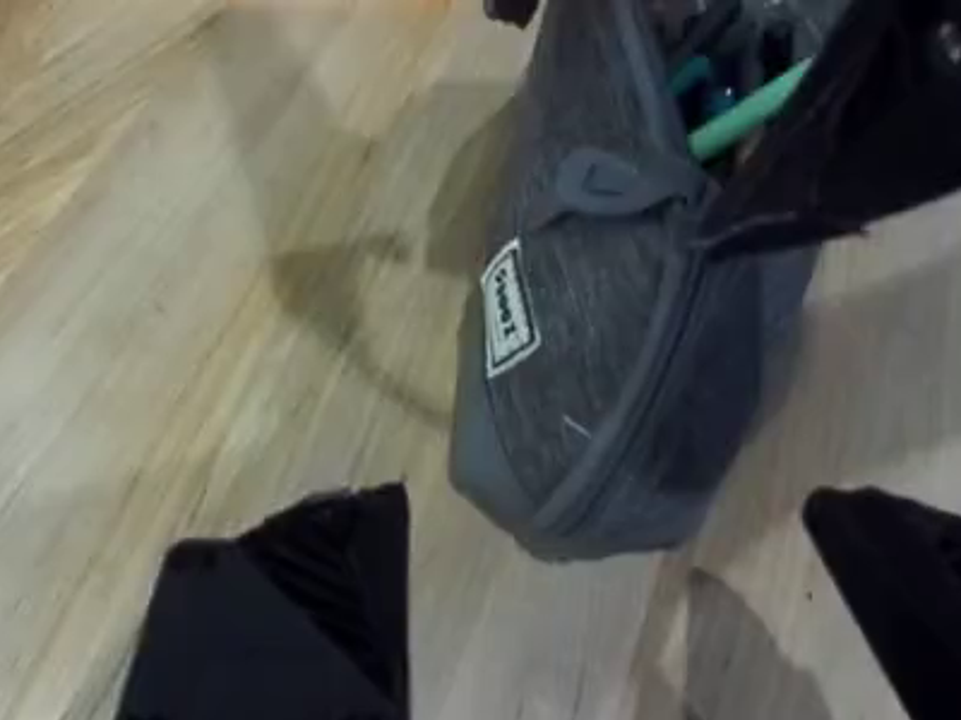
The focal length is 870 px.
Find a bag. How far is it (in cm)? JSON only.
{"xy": [618, 327], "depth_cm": 21.5}
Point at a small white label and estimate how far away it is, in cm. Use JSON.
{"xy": [505, 291], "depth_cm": 25.0}
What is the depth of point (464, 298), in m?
0.30
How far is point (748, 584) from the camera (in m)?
0.27
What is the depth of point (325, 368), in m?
0.28
